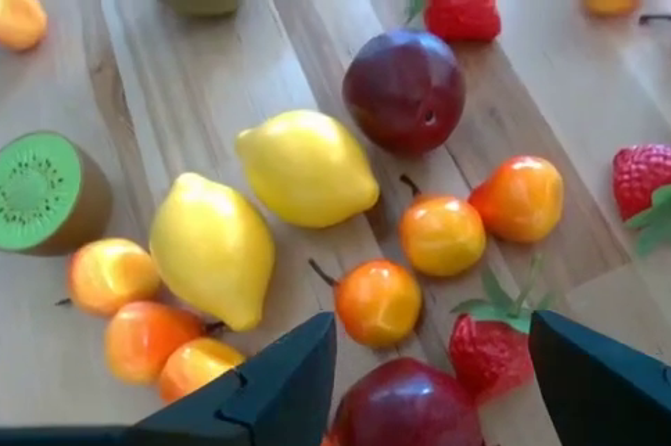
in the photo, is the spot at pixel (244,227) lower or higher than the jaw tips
higher

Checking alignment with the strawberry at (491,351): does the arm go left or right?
right

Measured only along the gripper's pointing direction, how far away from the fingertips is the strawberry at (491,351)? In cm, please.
about 2.8 cm

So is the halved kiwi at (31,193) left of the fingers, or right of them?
left

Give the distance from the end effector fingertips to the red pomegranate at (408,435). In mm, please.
about 40 mm

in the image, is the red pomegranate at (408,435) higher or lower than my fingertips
lower

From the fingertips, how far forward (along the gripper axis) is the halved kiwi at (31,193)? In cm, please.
about 7.7 cm

